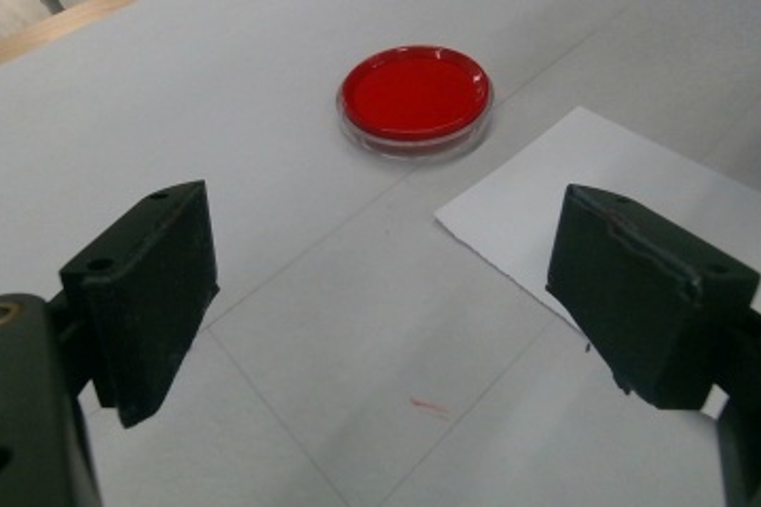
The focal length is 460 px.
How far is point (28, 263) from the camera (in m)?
0.212
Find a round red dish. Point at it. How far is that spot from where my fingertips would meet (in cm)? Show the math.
Where the fingertips would meet: at (373, 233), depth ≈ 10.8 cm
Round red dish: at (417, 91), depth ≈ 23.7 cm
Forward = object depth − fingertip depth = 23.7 − 10.8 = 12.9 cm
Right of the fingertips ≈ 2.9 cm
Down from the fingertips ≈ -7.9 cm
Total distance = √(forward² + right² + down²) = √(12.9² + 2.9² + (-7.9)²) = 15.4 cm
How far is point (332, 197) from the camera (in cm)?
21.6
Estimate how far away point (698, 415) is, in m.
0.144
